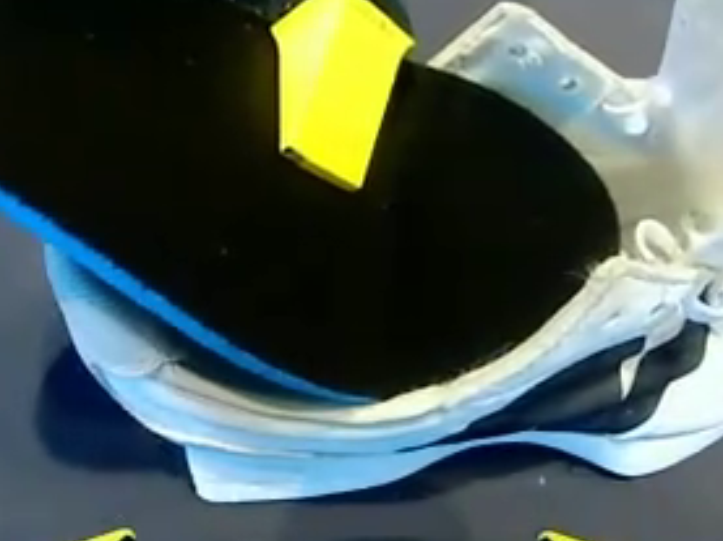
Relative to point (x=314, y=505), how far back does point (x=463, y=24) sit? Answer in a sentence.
That's about 12 centimetres.
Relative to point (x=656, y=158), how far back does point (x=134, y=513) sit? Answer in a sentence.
That's about 4 centimetres.
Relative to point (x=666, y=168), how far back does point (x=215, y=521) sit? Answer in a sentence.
That's about 4 centimetres.
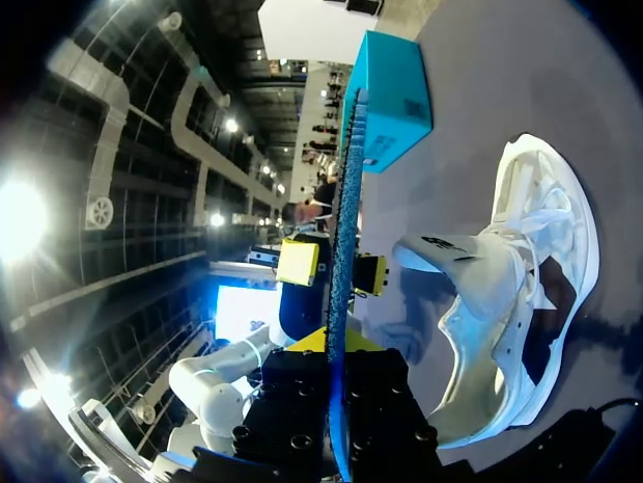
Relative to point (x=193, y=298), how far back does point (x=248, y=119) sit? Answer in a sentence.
That's about 176 centimetres.
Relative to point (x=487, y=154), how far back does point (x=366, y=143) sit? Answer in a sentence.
That's about 27 centimetres.
